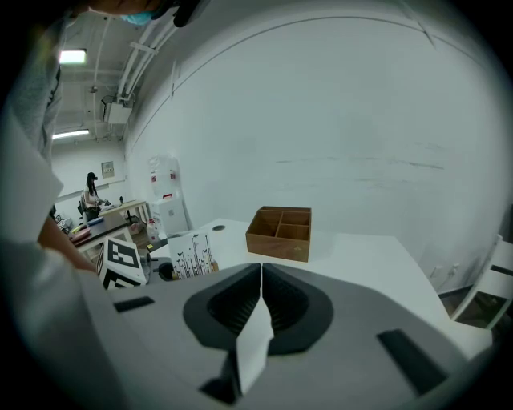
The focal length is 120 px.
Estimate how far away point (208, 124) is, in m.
0.807
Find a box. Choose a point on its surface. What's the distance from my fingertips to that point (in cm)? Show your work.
Where the fingertips would meet: pixel (251, 260), depth ≈ 10.7 cm
Box: pixel (278, 231), depth ≈ 35.6 cm
Forward = object depth − fingertip depth = 35.6 − 10.7 = 24.9 cm
Right of the fingertips ≈ 6.6 cm
Down from the fingertips ≈ 3.0 cm
Straight-line distance = √(forward² + right² + down²) = √(24.9² + 6.6² + 3.0²) = 25.9 cm
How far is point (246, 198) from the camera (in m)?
0.820
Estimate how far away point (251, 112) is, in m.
0.643
